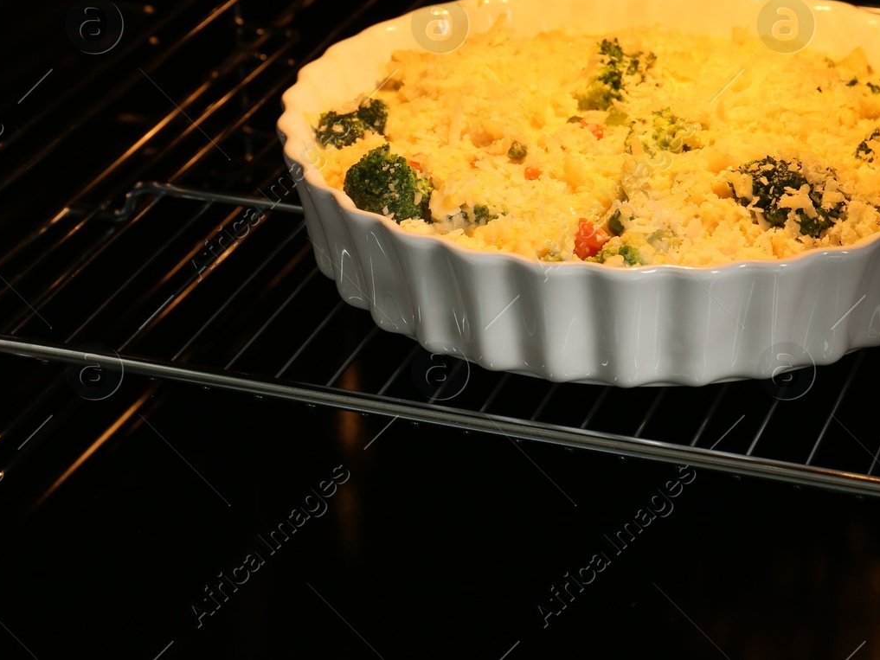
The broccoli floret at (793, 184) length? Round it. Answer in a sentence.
Taking its longest dimension, the broccoli floret at (793, 184) measures about 4cm.
